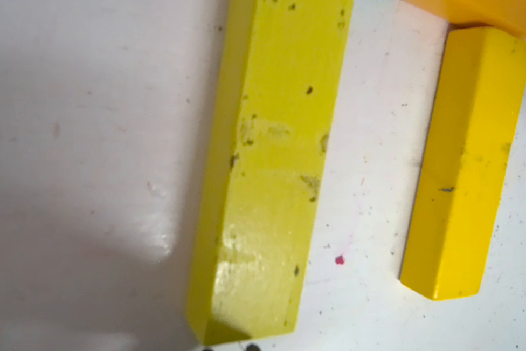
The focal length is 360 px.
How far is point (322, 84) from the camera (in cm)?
8.9
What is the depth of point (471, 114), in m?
0.121
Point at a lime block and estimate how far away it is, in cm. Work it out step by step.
Location: (271, 137)
Edges: (209, 137), (325, 156)
Span in pixels = √((325 - 209)² + (156 - 137)²) = 118 px
True span ≈ 3.0 cm
Distance from the camera = focal length × true span / span in pixels = 360 × 3.0 / 118 = 9.2 cm
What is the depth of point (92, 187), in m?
0.081
